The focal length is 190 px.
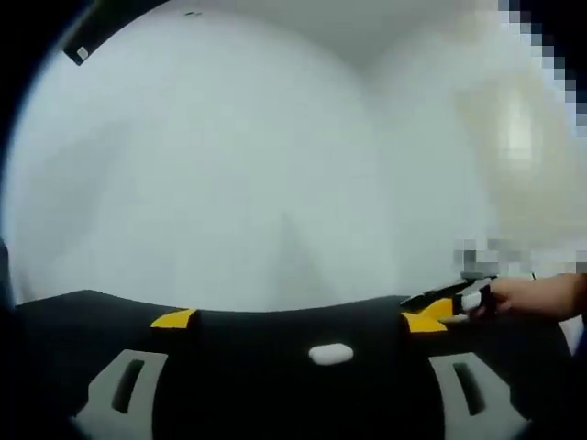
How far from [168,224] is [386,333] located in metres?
0.576

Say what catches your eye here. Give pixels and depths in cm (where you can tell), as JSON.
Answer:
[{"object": "small white oval charging case", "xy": [331, 355], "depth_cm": 21.6}, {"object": "black tabletop", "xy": [257, 366]}, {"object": "plain white wall", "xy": [230, 166], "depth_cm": 54.3}]

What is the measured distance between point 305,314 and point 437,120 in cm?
100.4

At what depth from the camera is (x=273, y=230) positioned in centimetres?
58.9

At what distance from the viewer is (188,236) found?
46.1 cm

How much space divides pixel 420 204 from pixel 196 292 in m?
0.936

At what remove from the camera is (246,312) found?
0.486 m

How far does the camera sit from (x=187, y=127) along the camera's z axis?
48.0cm

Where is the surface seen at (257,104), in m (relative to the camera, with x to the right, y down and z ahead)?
(-0.162, -0.458, 0.612)

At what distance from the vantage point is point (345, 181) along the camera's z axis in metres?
0.764

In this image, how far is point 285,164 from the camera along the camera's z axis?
25.15 inches

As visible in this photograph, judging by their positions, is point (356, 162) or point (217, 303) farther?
point (356, 162)

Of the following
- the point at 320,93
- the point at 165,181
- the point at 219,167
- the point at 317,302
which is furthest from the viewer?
the point at 320,93

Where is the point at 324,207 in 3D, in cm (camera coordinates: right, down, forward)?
(8.5, -6.6, 69.3)

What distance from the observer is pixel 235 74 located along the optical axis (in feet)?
1.901

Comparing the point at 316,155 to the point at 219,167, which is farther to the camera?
the point at 316,155

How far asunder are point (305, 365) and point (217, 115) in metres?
0.708

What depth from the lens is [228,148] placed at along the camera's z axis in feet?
1.790
